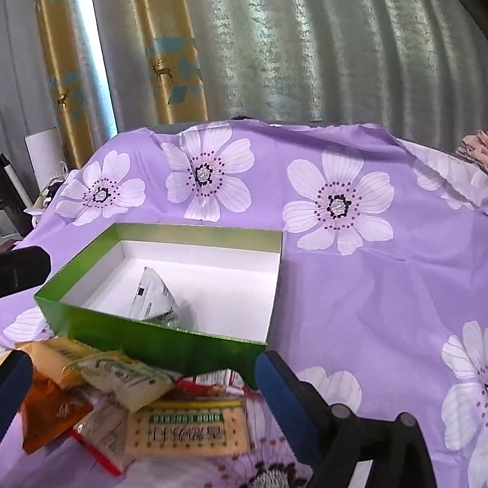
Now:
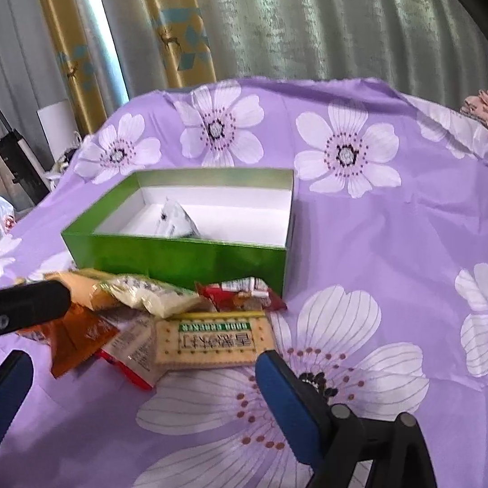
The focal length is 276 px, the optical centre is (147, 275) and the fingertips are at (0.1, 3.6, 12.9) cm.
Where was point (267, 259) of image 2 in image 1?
[244, 348]
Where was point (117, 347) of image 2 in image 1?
[89, 427]
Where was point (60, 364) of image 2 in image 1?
[31, 442]
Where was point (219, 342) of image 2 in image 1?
[189, 435]
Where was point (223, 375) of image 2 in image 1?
[192, 464]
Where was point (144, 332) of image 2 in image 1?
[116, 415]
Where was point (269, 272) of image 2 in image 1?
[246, 363]
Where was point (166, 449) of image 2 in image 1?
out of view
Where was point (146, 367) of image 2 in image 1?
[116, 452]
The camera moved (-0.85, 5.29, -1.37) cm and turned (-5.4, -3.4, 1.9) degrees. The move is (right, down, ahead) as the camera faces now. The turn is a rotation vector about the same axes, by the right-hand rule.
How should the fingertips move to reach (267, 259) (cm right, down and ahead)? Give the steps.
Same point in image 1: (244, 348)
Lens distortion: too large to triangulate
Depth ≈ 22.1 cm
Right of the camera ≈ 10.2 cm
Down from the camera ≈ -1.4 cm
From the fingertips = (right, down, depth) - fingertips = (10.2, -1.4, 22.1) - (0.1, 3.6, 12.9) = (10.1, -5.0, 9.2) cm
Between the fingers? no
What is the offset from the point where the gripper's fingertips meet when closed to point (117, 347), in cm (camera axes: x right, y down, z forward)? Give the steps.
Same point in image 1: (89, 427)
Lens distortion: too large to triangulate
Depth ≈ 24.7 cm
Right of the camera ≈ -2.7 cm
Down from the camera ≈ 6.7 cm
From the fingertips = (right, down, depth) - fingertips = (-2.7, 6.7, 24.7) - (0.1, 3.6, 12.9) = (-2.8, 3.1, 11.8) cm
Between the fingers? no
